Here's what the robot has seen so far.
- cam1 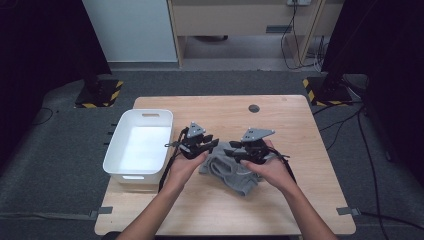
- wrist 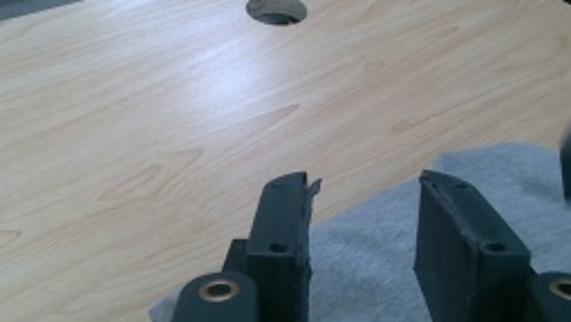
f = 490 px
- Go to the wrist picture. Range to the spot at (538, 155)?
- Roughly 27.6 cm.
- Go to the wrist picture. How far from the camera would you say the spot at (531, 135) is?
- Roughly 31.2 cm.
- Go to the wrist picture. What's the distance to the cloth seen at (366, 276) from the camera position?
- Roughly 21.9 cm.
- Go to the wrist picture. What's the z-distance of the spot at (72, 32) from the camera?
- Roughly 35.5 cm.
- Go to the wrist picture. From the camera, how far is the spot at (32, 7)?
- Roughly 146.5 cm.
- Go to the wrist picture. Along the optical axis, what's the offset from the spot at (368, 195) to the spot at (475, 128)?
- Roughly 4.7 cm.
